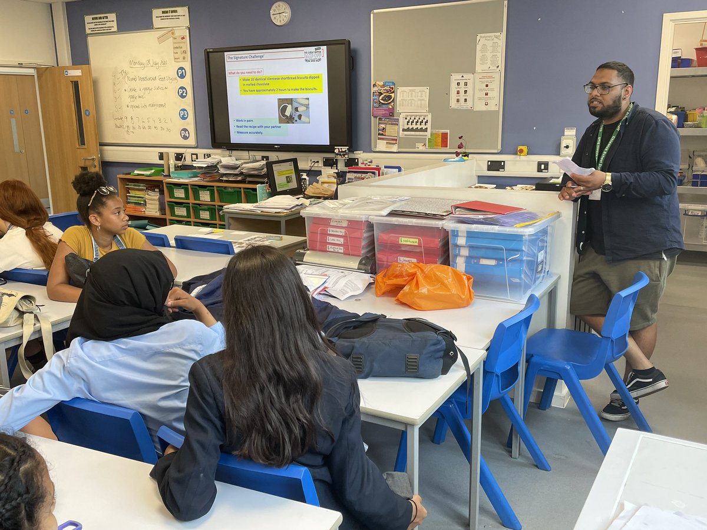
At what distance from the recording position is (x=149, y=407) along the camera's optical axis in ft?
5.56

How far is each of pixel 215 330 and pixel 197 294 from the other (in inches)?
32.2

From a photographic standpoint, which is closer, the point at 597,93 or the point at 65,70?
the point at 597,93

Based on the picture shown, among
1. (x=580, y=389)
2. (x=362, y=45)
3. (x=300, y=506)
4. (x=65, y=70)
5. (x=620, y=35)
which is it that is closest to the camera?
(x=300, y=506)

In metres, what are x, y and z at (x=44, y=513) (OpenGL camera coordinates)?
(-0.40, -0.33, -0.80)

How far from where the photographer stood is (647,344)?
290cm

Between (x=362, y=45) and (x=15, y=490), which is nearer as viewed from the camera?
(x=15, y=490)

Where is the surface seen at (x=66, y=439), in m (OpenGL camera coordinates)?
(-0.77, -0.47, -1.64)

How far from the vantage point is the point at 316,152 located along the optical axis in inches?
228

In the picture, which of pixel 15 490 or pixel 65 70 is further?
pixel 65 70

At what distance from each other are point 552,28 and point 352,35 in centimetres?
174

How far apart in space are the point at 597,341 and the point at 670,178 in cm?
76

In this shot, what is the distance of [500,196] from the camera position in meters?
2.92

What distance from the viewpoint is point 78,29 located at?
7000mm

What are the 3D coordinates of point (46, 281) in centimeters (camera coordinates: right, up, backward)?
(-145, -8, -289)

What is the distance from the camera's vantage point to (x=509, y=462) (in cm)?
252

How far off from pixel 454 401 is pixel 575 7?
3.67m

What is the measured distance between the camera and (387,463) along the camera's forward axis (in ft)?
8.33

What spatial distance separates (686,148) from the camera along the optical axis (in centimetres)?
607

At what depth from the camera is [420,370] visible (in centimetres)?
179

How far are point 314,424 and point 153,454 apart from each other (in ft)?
1.72

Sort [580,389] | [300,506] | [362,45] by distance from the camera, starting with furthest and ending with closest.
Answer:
[362,45] → [580,389] → [300,506]

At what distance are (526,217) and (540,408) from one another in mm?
946
